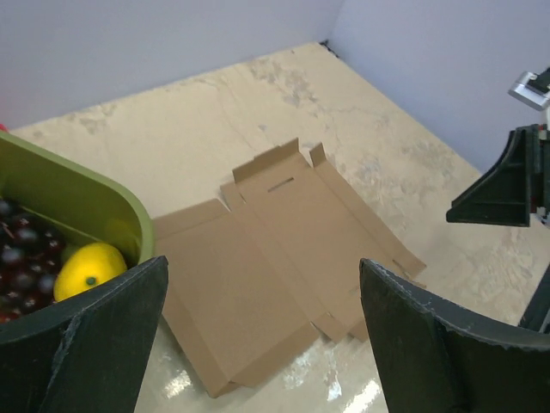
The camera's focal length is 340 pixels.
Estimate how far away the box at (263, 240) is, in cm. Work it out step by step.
Real size ≈ 25.6 cm
Opposite edges: (228, 182), (319, 333)
Size in pixels = √((319 - 228)² + (333 - 182)²) = 176 px
Depth = focal length × real size / size in pixels = 340 × 25.6 / 176 = 49.5 cm
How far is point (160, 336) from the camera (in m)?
0.380
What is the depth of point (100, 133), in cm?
52.0
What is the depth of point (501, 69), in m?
0.636
